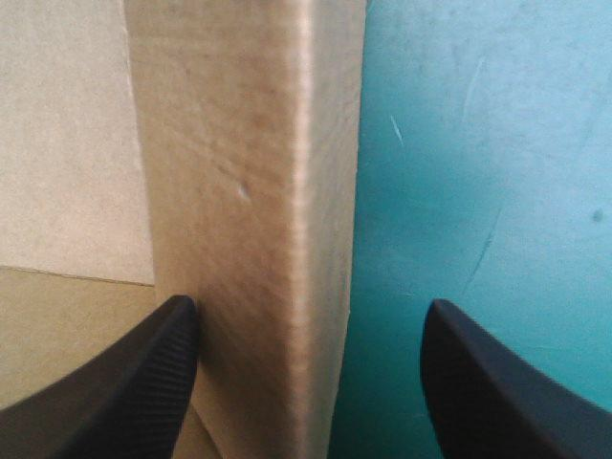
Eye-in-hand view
What depth would a depth sensor at the camera report for the spot at pixel (494, 150)? Give it in m. Just the number.
0.167
What is the distance between the spot at pixel (361, 361) and the spot at pixel (494, 150), measured point to point? Give it in m. Just the number.
0.100
Distance of the spot at pixel (528, 444) from camera < 0.05 m? Reply YES or NO.
NO
camera to the spot at pixel (509, 66) distance pls
Give it in m. Just the number.
0.159
how far away is the spot at pixel (361, 361) from the camera in this shot
Give it in m. Just the number.
0.199
Measured from the camera, is the spot at pixel (83, 404) farther than the spot at pixel (516, 159)? Reply YES or NO.
NO
Tell me the distance from the camera to the spot at pixel (396, 358). Give it in m. Just the number.
0.195
how far away is the spot at pixel (528, 444) from the spot at pixel (83, 404)
Give it in m. Just the number.
0.066
